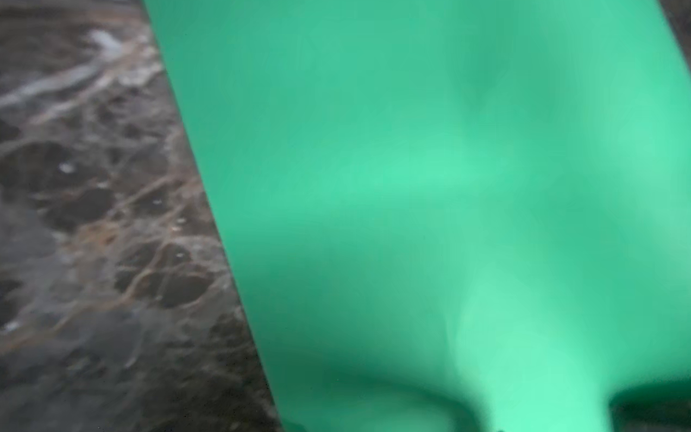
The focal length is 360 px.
Prompt: Where along the depth axis is the surface at column 401, row 89, counting from the camera?
[1] 9.6 centimetres
[2] 20.9 centimetres
[3] 14.2 centimetres
Response: 1

Prompt: Please report the distance between the lens and the surface at column 607, row 249.
[1] 9.7 centimetres
[2] 5.6 centimetres
Response: 1

Prompt: is the surface at column 196, row 74 closer than 20 centimetres to the camera
[1] Yes
[2] No
Response: 1

